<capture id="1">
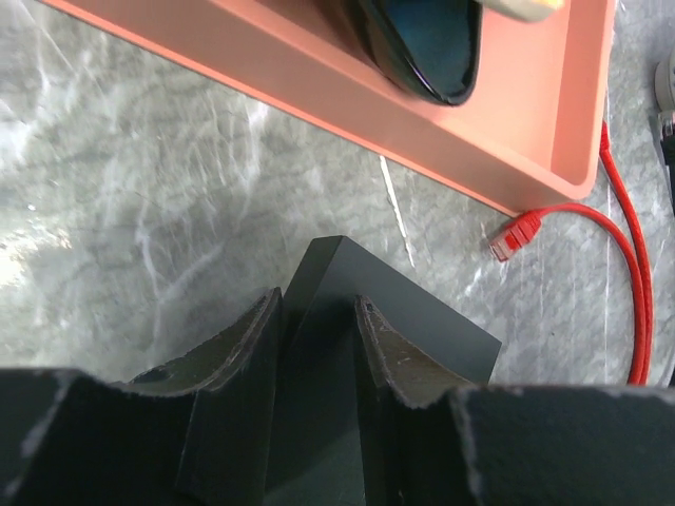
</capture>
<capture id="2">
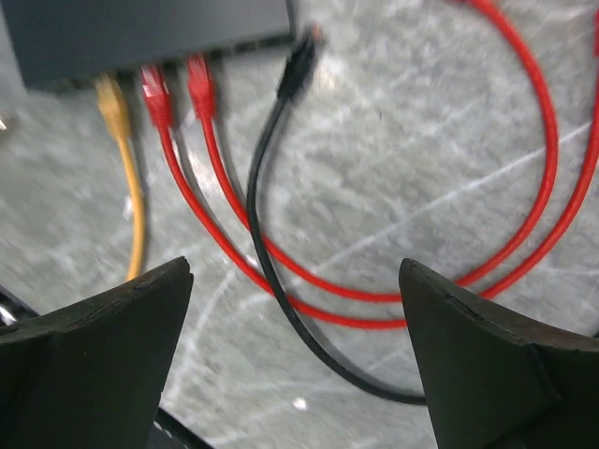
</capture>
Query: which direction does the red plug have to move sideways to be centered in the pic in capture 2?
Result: right
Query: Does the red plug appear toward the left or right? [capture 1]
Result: right
